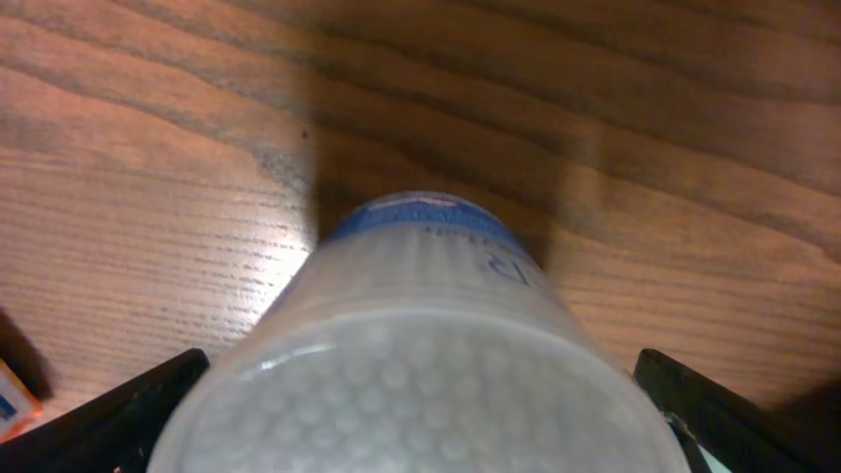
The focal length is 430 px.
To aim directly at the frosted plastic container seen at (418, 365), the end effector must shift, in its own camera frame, up.
